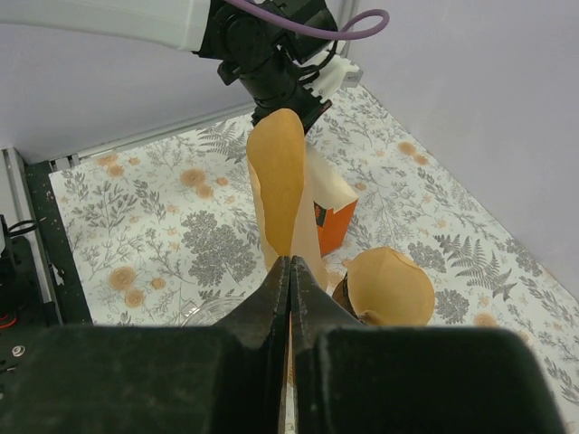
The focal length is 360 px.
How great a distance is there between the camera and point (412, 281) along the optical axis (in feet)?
1.323

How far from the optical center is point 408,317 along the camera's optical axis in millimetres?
387

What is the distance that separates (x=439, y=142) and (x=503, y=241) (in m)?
0.235

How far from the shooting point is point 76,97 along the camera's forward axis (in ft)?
2.109

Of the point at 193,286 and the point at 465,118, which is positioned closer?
the point at 193,286

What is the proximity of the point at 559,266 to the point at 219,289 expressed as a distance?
58.3 cm

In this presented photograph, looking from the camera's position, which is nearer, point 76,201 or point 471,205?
point 76,201

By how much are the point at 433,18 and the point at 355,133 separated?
10.00 inches

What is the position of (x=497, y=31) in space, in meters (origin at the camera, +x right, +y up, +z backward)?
(0.319, 0.297, -0.548)

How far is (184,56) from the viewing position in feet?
2.246

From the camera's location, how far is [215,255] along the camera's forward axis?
579mm

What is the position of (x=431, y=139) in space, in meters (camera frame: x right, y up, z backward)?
(0.294, 0.173, -0.752)

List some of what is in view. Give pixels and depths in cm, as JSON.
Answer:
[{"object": "coffee filter", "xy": [279, 181], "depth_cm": 15.9}]

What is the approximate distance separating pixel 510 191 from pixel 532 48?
9.34 inches

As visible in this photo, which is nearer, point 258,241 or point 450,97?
point 258,241

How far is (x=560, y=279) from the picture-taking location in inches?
24.34

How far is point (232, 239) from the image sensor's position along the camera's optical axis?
599 millimetres

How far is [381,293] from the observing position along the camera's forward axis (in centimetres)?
41.1
